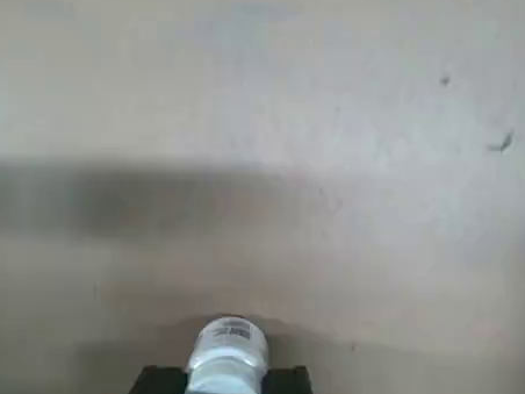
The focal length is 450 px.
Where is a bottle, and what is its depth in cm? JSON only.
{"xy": [228, 365], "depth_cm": 14.1}
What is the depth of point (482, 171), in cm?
19.0
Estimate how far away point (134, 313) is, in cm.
20.3
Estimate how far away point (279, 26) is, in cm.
18.2
